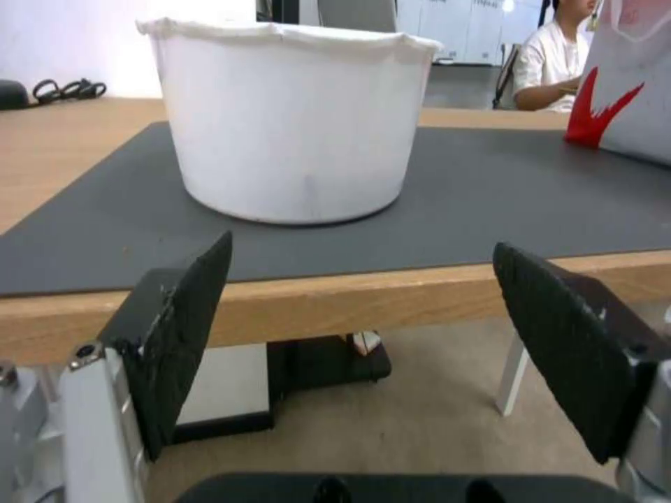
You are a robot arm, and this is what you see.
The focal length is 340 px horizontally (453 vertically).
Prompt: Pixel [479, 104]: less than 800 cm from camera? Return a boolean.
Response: True

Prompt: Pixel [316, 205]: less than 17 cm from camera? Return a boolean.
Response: False

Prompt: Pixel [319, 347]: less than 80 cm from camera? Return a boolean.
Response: False

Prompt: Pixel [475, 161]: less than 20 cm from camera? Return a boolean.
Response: False

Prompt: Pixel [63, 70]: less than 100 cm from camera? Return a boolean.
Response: True

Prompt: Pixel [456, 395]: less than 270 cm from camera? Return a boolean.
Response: True

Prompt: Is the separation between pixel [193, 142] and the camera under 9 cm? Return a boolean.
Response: False

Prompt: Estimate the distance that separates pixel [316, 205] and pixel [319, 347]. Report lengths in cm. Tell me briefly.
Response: Close to 108.1 cm.

